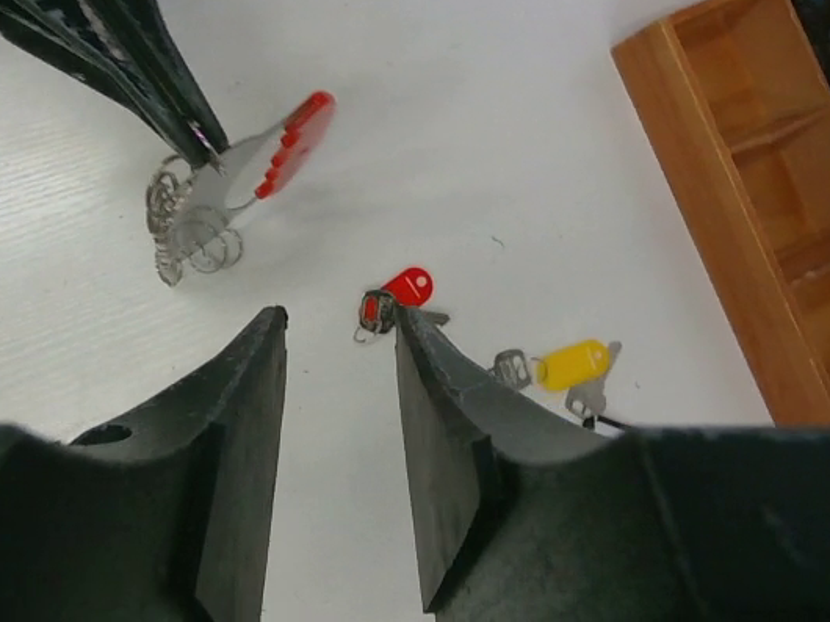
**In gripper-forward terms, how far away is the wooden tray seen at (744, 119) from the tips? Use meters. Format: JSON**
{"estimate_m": 0.236}

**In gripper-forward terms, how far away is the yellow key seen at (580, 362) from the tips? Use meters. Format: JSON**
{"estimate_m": 0.096}

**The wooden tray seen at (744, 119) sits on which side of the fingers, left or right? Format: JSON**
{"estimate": "right"}

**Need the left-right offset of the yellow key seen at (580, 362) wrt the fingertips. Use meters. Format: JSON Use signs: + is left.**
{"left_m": -0.141}

